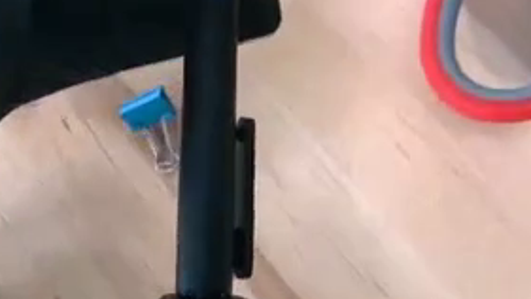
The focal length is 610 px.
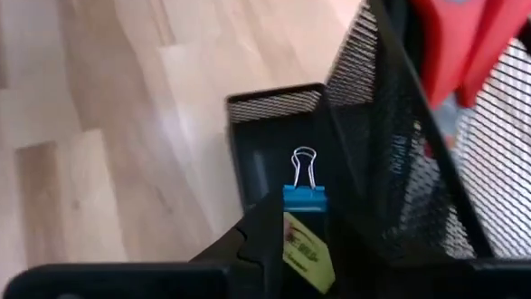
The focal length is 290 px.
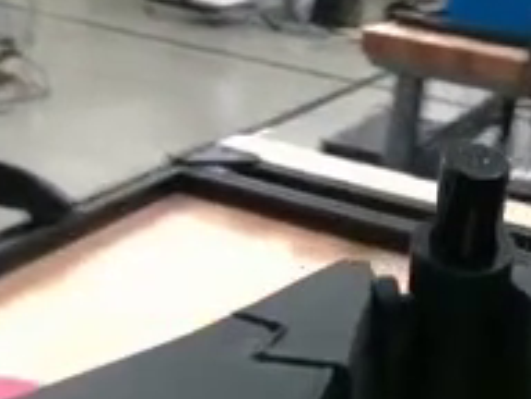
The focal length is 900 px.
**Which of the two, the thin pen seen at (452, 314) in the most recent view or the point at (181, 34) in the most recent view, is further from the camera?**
point at (181, 34) in the most recent view

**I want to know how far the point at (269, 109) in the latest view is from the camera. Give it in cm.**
393.7

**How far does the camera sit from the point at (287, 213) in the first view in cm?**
18.5

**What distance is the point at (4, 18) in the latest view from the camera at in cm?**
460.7

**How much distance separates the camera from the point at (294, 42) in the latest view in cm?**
516.5

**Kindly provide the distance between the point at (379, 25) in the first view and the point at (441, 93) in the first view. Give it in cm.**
3.0

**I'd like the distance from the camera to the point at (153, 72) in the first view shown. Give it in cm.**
20.0

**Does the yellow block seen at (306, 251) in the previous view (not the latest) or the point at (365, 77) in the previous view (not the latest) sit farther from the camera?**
yellow block seen at (306, 251) in the previous view (not the latest)

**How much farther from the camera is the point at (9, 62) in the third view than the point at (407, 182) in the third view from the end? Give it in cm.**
401.7

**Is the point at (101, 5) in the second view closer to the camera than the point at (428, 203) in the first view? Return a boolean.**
False

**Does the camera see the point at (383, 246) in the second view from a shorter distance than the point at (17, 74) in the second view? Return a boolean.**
True

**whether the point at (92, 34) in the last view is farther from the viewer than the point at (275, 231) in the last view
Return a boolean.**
True

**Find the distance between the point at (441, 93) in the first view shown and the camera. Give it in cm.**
16.5

